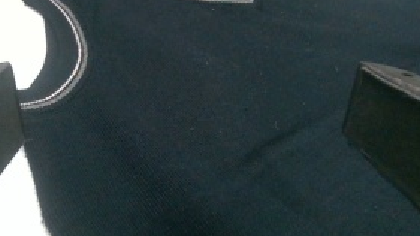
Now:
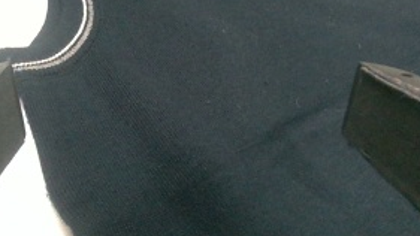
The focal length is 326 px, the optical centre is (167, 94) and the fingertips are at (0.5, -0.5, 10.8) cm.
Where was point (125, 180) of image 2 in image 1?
[114, 204]
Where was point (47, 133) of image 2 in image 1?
[43, 165]
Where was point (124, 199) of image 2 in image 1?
[112, 221]
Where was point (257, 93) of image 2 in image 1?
[238, 118]
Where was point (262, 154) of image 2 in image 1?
[241, 174]
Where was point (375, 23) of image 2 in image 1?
[352, 46]
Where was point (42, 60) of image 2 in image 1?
[40, 100]
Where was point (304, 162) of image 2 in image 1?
[281, 180]
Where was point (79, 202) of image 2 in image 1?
[71, 225]
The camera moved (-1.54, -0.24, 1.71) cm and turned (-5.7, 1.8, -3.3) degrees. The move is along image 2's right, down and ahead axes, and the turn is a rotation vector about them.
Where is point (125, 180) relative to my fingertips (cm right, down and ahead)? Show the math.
In image 1: (114, 204)
Lens distortion: small
Without the rotation = (114, 204) rotated by (5.7, -1.8, 3.3) degrees = (100, 166)
Shift in x = 100 − 125 = -25 px
Pixels from centre = 100 − 167 = -67 px
Depth = (focal length × move right − pixels from centre × move ahead) ÷ shift = (326 × (-1.54) − (-67) × 1.71) ÷ (-25) = (-502.04 − (-114.57)) ÷ (-25) = -387.47 ÷ (-25) = 15.5 cm
Right of the camera = (x − centre x) × depth ÷ focal length = (125 − 167) × 15.5 ÷ 326 = -2.0 cm
Down from the camera = (y − centre y) × depth ÷ focal length = (180 − 94) × 15.5 ÷ 326 = 4.1 cm
Offset = (right, down, depth) − fingertips = (-2.0, 4.1, 15.5) − (0.5, -0.5, 10.8) = (-2.5, 4.6, 4.7) cm
Between the fingers? no
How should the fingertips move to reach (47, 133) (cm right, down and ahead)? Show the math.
In image 1: (43, 165)
Lens distortion: small
Without the rotation = (43, 165) rotated by (5.7, -1.8, 3.3) degrees = (30, 125)
Shift in x = 30 − 47 = -17 px
Pixels from centre = 30 − 167 = -137 px
Depth = (focal length × move right − pixels from centre × move ahead) ÷ shift = (326 × (-1.54) − (-137) × 1.71) ÷ (-17) = (-502.04 − (-234.27)) ÷ (-17) = -267.77 ÷ (-17) = 15.8 cm
Right of the camera = (x − centre x) × depth ÷ focal length = (47 − 167) × 15.8 ÷ 326 = -5.8 cm
Down from the camera = (y − centre y) × depth ÷ focal length = (133 − 94) × 15.8 ÷ 326 = 1.9 cm
Offset = (right, down, depth) − fingertips = (-5.8, 1.9, 15.8) − (0.5, -0.5, 10.8) = (-6.3, 2.4, 5.0) cm
Between the fingers? no
